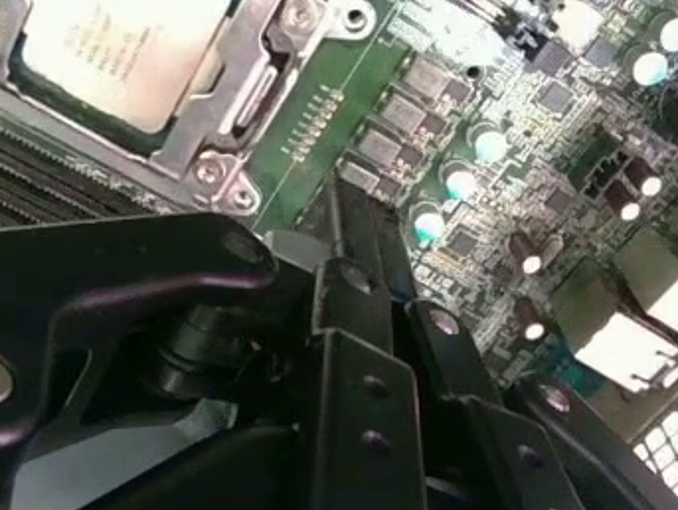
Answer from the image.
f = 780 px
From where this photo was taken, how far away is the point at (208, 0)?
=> 0.183 meters
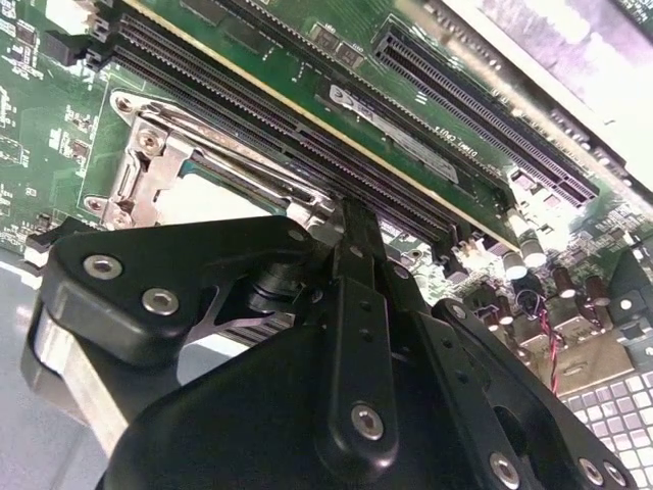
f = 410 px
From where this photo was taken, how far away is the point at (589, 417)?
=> 0.168 meters
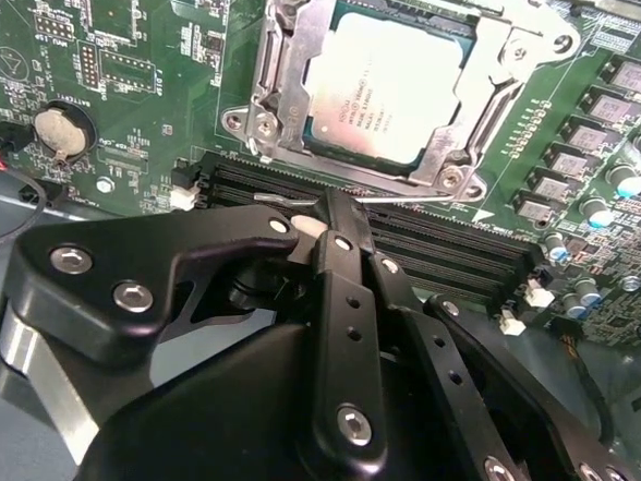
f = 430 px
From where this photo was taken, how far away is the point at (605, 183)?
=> 0.160 meters
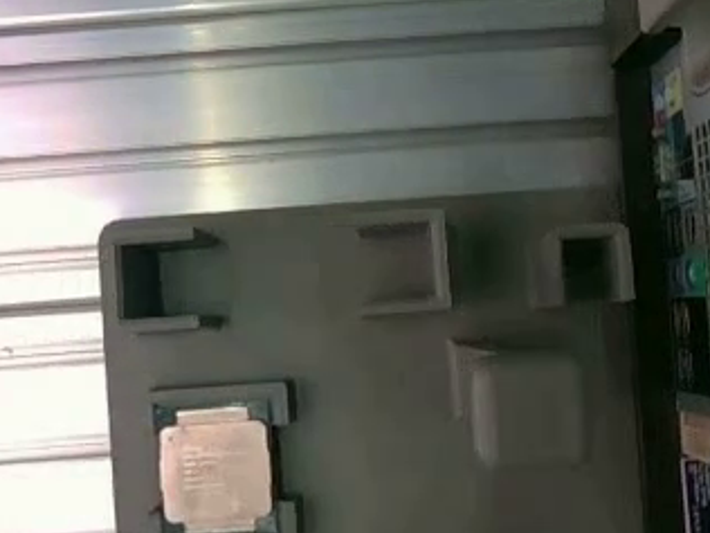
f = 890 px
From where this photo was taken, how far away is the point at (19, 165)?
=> 0.381 meters
